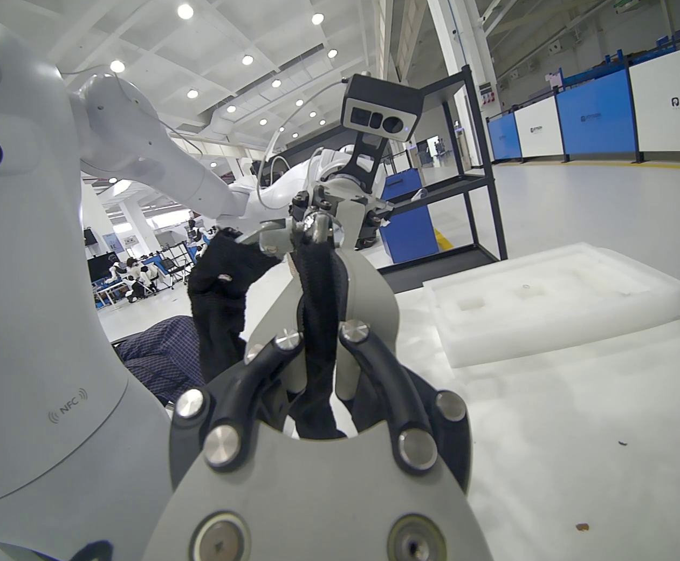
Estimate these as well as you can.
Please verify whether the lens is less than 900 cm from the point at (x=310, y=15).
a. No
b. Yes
b
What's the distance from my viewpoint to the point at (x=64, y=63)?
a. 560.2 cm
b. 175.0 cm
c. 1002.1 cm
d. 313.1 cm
d
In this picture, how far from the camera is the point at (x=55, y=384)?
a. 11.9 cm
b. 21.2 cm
b
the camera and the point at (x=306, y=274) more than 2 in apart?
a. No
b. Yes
b
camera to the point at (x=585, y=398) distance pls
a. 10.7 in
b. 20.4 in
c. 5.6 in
a
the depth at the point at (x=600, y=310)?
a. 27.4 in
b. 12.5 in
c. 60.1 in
b
